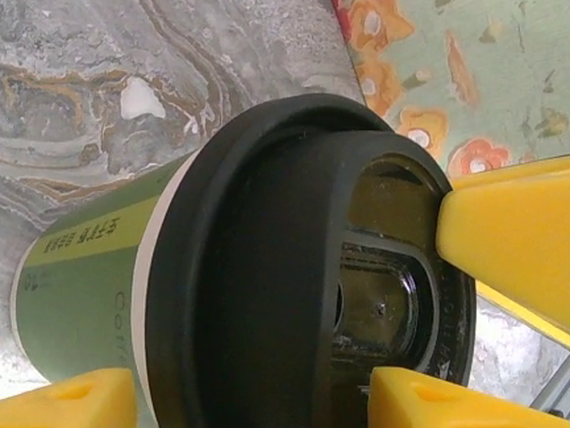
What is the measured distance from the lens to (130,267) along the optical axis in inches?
3.85

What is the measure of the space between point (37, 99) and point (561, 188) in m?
0.163

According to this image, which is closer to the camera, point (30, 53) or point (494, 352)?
point (30, 53)

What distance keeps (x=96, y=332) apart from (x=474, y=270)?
0.083 meters

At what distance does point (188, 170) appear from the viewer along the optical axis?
0.096 m

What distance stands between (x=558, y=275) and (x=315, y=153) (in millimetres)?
53

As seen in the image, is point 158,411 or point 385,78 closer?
point 158,411

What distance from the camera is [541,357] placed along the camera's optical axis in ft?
1.792

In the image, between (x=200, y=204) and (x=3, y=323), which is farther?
(x=3, y=323)

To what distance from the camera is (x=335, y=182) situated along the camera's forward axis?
8.6cm

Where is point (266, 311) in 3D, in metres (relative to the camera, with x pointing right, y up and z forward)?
(-0.003, -0.016, 0.085)

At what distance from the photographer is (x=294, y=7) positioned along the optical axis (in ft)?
0.950

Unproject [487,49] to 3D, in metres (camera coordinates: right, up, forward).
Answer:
(0.106, 0.087, 0.278)

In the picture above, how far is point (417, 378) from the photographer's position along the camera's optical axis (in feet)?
0.281

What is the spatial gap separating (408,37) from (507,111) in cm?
6.9

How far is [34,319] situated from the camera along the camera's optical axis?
14.7 centimetres

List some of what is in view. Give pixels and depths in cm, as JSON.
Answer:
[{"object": "black lid", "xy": [263, 307], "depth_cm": 8.5}, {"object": "olive-green cup", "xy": [86, 307], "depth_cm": 11.4}]

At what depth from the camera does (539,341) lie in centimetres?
54.3
